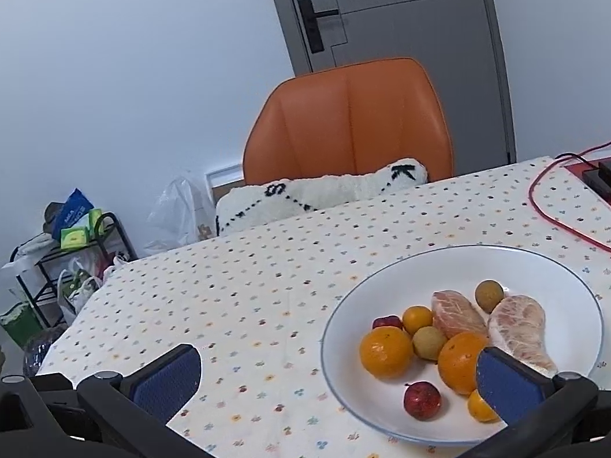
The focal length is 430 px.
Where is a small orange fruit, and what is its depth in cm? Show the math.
Location: (386, 350)
Edges: (359, 352), (412, 352)
Apparent size = 412 - 359 = 53 px
Physical size: about 3.8 cm
Distance from the camera = focal length * physical size / apparent size = 430 * 3.8 / 53 = 30.8 cm
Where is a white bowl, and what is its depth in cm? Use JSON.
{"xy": [409, 282], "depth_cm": 37.4}
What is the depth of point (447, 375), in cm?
27.1
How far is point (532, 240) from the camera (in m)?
0.423
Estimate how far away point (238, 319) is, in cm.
43.8
